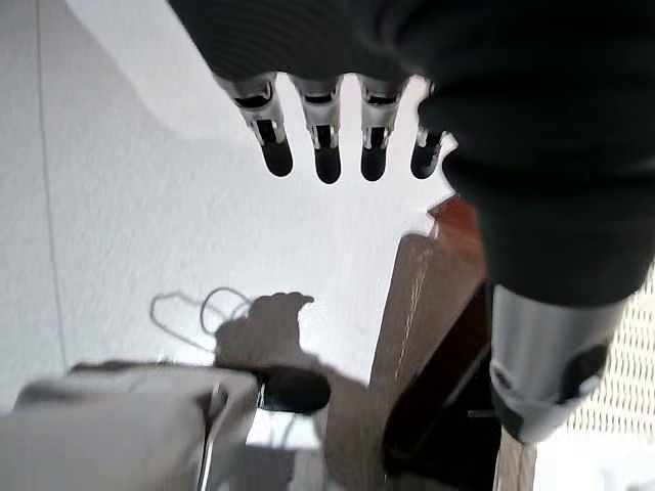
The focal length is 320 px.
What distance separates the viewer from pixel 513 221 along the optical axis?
2.38 inches

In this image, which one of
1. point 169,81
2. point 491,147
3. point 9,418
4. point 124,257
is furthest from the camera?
point 169,81

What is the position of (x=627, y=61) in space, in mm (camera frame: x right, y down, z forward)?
(40, -28, 44)

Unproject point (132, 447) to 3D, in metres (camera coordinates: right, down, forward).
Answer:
(-0.118, 0.108, 0.189)

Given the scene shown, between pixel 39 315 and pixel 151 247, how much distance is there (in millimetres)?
159

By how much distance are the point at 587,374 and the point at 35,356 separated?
557mm

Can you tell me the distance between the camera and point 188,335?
463mm

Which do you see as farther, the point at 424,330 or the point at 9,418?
the point at 424,330

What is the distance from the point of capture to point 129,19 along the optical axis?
0.587 meters

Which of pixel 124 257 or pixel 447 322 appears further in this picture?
pixel 447 322

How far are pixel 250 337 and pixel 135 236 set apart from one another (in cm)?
22.8

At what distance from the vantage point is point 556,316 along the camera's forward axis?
2.67 inches

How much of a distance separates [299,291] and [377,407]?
0.222 m

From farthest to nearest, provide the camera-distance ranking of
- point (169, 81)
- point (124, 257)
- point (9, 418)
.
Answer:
1. point (169, 81)
2. point (124, 257)
3. point (9, 418)

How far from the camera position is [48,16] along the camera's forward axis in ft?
1.791

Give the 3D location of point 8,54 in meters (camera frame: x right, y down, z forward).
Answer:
(-0.530, -0.341, 0.509)

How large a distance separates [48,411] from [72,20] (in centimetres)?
70.0

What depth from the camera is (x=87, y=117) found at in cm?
51.6

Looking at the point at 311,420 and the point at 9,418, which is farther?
the point at 311,420

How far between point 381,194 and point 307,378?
0.364 metres

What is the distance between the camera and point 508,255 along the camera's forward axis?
2.59 inches

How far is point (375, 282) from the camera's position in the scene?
22.22 inches

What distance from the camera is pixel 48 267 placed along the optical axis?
17.33 inches
